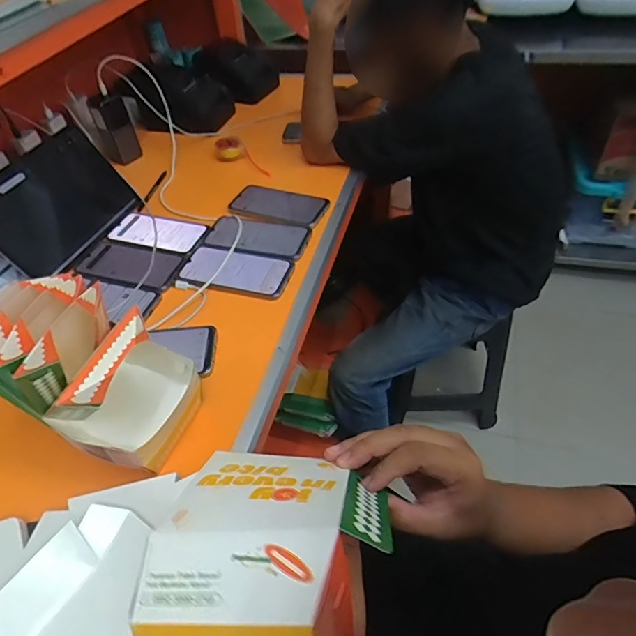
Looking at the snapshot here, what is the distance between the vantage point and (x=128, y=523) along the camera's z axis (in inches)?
17.05

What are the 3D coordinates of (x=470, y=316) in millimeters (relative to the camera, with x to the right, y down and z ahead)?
(342, -2, 1024)

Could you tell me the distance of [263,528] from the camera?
0.254 metres

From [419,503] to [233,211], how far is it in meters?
0.601

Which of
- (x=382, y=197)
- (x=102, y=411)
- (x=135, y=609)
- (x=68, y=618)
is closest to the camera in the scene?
(x=135, y=609)

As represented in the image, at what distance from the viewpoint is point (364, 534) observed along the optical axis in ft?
0.851

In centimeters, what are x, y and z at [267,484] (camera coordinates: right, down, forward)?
(-3.4, 11.1, 30.4)

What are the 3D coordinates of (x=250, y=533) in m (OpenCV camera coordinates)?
(-0.037, 0.119, 0.252)

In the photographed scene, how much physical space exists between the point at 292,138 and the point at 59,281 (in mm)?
680

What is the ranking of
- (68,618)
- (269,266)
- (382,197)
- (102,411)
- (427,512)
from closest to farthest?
(427,512) < (68,618) < (102,411) < (269,266) < (382,197)

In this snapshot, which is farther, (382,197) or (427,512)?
(382,197)

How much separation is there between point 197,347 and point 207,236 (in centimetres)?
22.5

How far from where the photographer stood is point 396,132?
79.6 cm

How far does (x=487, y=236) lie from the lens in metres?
0.962

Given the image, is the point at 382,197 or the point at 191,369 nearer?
the point at 191,369

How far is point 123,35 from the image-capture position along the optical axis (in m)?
1.161

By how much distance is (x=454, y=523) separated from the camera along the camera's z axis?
34.2 centimetres

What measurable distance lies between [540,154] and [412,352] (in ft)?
1.598

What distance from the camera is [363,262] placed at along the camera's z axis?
1.439 meters

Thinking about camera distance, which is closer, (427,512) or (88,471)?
(427,512)

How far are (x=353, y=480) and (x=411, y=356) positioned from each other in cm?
72.4

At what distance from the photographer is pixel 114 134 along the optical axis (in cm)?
92.4

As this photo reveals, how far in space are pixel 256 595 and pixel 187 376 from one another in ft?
1.006
